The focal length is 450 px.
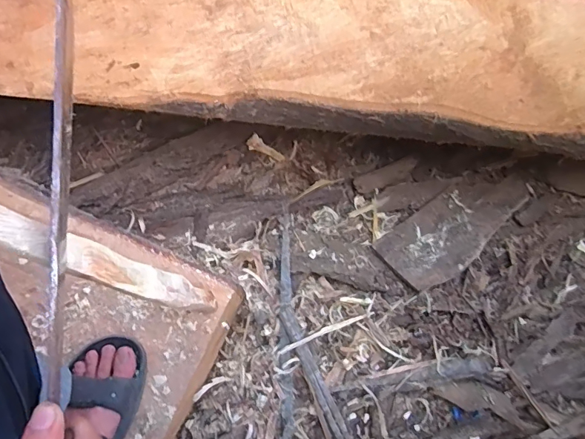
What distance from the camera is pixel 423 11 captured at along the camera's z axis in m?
0.699

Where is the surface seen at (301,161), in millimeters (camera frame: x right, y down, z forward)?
(20, -128, 989)

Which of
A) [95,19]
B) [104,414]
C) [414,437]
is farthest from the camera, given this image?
[414,437]

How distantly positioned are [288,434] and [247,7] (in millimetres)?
708

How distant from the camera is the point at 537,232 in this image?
0.926m

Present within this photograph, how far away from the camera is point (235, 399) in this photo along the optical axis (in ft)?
2.646

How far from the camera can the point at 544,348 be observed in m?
0.813

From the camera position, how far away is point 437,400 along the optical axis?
31.49 inches

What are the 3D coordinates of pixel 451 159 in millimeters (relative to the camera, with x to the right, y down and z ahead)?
(361, -135, 1014)

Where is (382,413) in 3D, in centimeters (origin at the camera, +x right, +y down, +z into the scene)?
(16.1, 34.5, 79.6)

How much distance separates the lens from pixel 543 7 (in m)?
0.713

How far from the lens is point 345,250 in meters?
0.893

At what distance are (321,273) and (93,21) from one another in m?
0.573

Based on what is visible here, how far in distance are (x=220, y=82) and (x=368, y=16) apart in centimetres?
25.3

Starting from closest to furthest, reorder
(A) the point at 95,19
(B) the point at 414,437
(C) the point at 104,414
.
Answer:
(C) the point at 104,414 → (A) the point at 95,19 → (B) the point at 414,437

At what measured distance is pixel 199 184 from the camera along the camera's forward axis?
0.944 meters

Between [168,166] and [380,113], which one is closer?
[380,113]

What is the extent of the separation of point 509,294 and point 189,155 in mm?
692

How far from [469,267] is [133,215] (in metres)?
0.679

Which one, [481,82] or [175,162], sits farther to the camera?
[175,162]

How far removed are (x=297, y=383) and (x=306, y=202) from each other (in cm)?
35.0

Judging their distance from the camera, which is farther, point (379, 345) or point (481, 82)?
point (379, 345)

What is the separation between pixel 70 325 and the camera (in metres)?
0.657
